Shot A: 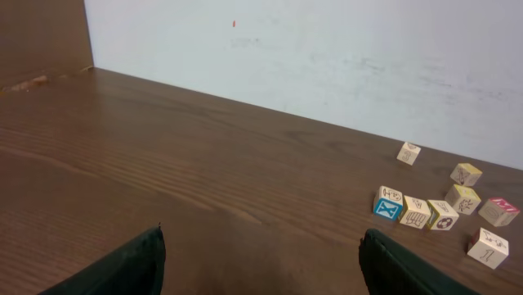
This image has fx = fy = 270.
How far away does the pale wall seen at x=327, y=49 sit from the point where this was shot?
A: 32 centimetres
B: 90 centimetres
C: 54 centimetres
C

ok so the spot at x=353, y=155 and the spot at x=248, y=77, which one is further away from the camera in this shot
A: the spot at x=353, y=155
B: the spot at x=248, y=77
B

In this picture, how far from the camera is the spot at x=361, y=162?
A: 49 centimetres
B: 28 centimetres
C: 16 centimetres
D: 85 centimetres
A

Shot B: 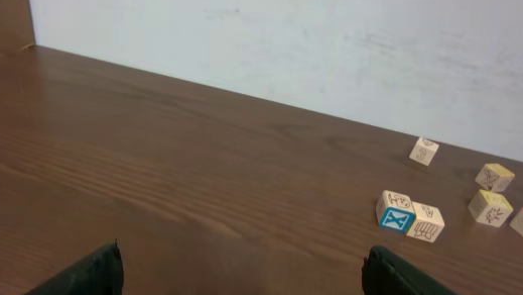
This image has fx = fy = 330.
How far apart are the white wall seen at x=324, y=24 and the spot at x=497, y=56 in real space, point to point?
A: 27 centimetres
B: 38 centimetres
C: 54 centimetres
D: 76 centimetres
A

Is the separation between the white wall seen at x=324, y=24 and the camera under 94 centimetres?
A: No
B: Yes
B

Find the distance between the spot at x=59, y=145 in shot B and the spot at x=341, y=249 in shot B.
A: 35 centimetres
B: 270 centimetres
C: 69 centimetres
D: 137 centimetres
A

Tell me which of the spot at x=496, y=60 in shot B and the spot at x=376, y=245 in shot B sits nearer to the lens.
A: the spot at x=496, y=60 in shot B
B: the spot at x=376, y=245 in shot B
B

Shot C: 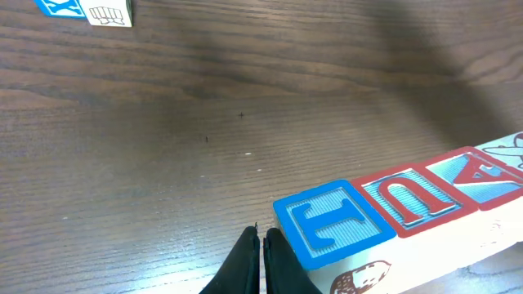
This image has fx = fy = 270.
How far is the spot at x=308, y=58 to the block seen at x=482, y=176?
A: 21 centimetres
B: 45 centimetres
A

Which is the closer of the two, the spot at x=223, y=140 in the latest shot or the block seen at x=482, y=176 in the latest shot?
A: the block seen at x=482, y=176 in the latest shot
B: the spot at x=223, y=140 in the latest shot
A

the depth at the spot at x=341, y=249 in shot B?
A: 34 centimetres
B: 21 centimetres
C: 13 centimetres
A

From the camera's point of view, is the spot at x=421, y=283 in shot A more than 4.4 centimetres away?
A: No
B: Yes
B

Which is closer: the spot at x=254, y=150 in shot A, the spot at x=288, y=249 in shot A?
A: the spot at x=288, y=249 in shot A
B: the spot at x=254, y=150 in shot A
A

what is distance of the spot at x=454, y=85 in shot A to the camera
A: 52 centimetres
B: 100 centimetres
A

